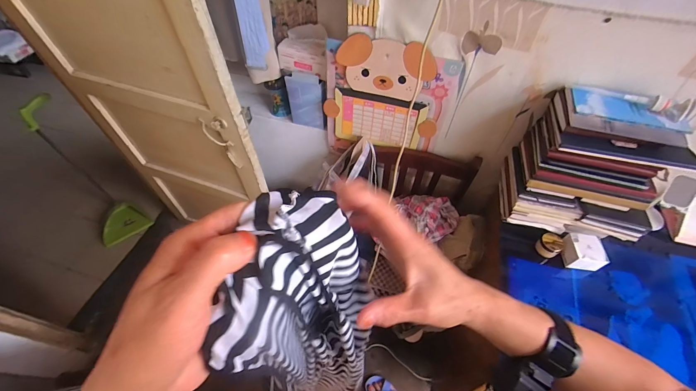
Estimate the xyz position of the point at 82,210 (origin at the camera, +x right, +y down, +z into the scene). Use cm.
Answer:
(-158.5, 8.8, 180.8)

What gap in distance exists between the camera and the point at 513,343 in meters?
0.295

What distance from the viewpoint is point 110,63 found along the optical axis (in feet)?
2.937

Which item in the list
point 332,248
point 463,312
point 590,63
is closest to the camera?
point 332,248

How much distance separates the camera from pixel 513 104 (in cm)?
78.4

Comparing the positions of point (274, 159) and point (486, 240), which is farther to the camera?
point (274, 159)

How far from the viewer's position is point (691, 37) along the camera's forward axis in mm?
572

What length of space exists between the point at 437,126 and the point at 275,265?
0.795 meters

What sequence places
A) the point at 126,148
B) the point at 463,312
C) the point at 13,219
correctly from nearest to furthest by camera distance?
the point at 463,312
the point at 126,148
the point at 13,219

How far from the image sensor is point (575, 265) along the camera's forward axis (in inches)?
29.14

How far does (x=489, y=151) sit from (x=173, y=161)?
118.5 centimetres

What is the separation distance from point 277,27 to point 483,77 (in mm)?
609

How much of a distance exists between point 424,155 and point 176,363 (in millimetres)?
911

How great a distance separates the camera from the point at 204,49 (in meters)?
0.703

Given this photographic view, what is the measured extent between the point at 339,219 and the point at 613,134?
2.340 feet

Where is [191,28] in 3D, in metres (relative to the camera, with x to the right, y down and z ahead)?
(-0.346, -0.368, 0.669)

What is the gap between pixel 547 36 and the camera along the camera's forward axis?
0.643 m

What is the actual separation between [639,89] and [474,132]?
0.355 m

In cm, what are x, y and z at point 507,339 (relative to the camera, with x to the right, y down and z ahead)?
(15.5, 14.0, 29.5)

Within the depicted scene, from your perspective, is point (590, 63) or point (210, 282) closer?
point (210, 282)

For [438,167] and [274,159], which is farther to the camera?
[274,159]

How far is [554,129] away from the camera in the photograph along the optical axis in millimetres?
686

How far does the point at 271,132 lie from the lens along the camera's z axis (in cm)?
114.0
